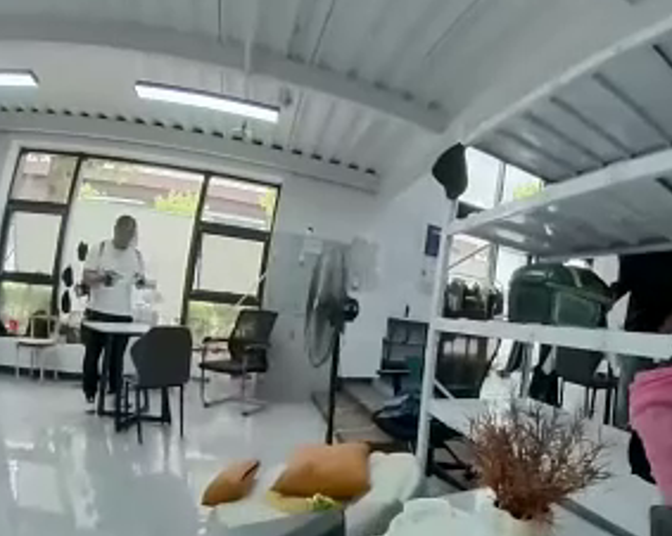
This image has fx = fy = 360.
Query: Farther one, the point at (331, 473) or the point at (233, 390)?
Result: point at (233, 390)
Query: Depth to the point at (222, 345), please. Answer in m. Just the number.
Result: 4.06
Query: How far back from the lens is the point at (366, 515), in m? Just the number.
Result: 1.02
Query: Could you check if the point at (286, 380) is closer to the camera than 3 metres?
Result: no
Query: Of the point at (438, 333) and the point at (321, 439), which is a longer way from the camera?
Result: point at (321, 439)
